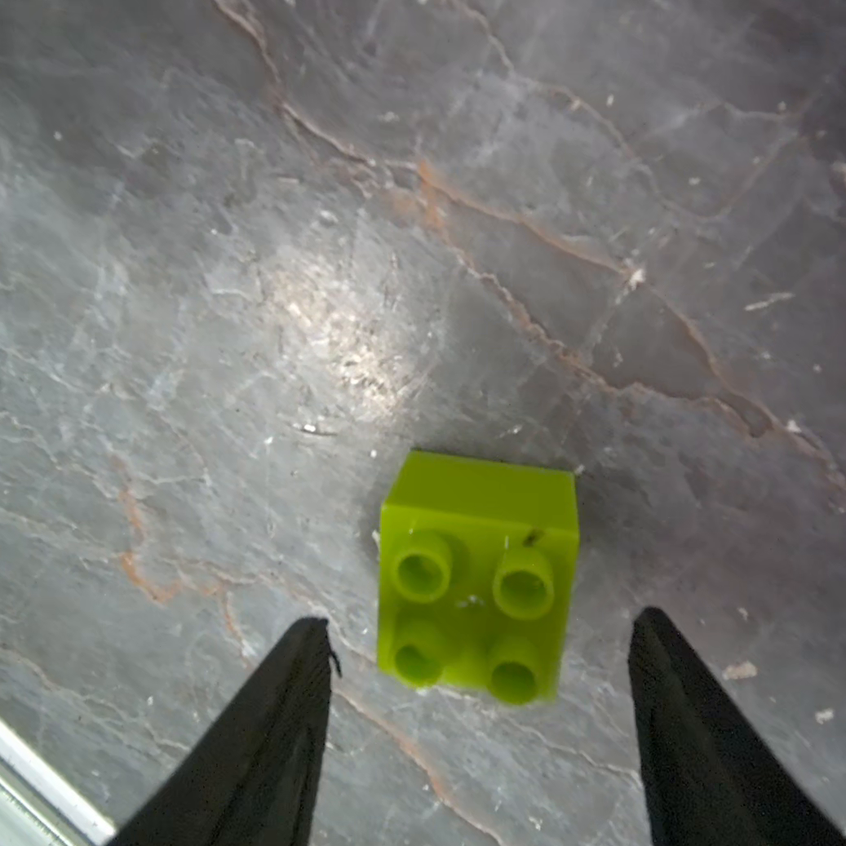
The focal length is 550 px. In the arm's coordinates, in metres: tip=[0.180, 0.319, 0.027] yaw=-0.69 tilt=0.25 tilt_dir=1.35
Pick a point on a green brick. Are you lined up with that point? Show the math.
Green brick: pixel (478, 560)
Going straight down, the gripper lands at: (477, 664)
Gap right in the picture ≈ 0.001 m
Gap up in the picture ≈ 0.021 m
Picture right, in the arm's axes = (cos(yaw), sin(yaw)) = (cos(-0.69), sin(-0.69)) = (0.771, -0.637)
Picture up, in the arm's axes = (-sin(yaw), cos(yaw)) = (0.637, 0.771)
Move = gap right × picture right + gap up × picture up = 0.001 × (0.771, -0.637) + 0.021 × (0.637, 0.771) = (0.014, 0.016) m
Target = tip + move = (0.180, 0.319) + (0.014, 0.016) = (0.194, 0.335) m
Length of the move = √(0.014² + 0.016²) = 0.021 m
Lined up (within 0.02 m)? 0.021 ≥ 0.02, so no
